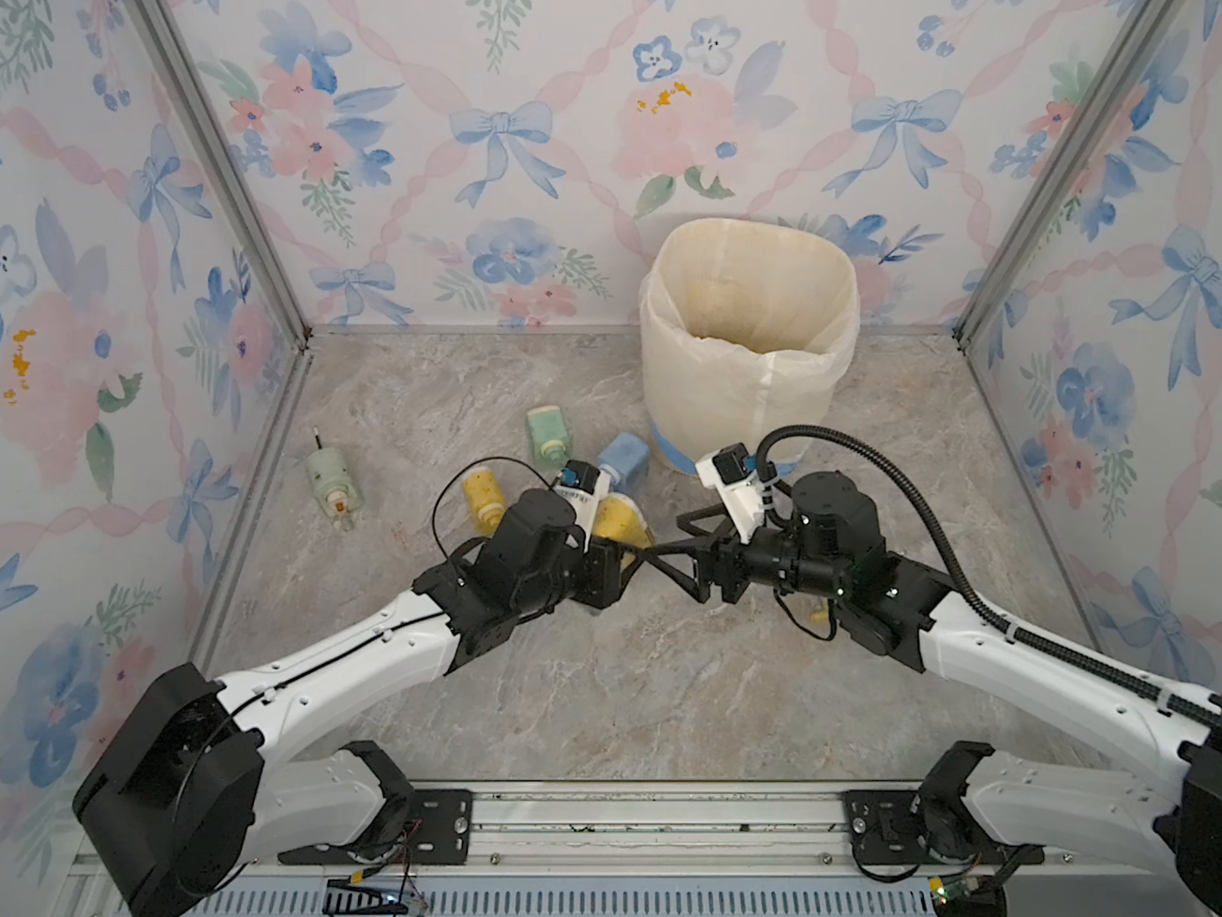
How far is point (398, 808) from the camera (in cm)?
65.6
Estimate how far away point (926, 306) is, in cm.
124.0
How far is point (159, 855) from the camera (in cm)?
40.4
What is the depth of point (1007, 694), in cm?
52.3
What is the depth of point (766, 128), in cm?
98.2
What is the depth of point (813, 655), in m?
0.88
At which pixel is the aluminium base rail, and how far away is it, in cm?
(543, 854), 74.9 cm
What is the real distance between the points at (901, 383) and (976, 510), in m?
0.24
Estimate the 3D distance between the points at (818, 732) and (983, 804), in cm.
21.5
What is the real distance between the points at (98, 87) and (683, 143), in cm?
71.4
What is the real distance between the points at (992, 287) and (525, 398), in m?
0.80
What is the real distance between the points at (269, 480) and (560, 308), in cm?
54.7
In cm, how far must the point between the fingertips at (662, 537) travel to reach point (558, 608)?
13.7
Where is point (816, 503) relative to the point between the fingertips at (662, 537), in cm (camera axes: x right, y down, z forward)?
12.1, -6.0, -15.1
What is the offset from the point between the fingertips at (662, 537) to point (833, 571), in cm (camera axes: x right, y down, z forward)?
13.6, 0.1, -15.0
